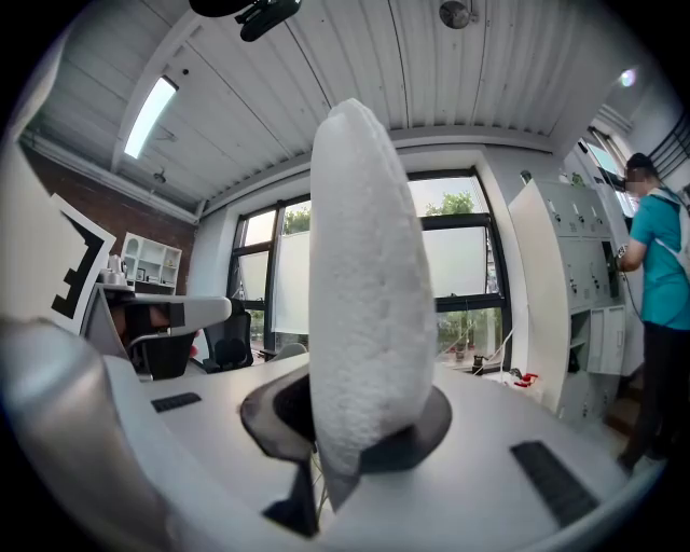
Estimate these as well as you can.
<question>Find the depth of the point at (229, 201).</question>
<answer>220.2 centimetres</answer>
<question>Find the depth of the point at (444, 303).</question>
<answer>131.3 centimetres</answer>
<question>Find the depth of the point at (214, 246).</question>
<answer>213.5 centimetres</answer>
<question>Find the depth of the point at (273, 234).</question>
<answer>208.8 centimetres</answer>
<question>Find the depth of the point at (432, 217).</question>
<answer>149.3 centimetres</answer>
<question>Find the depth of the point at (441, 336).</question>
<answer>141.1 centimetres</answer>
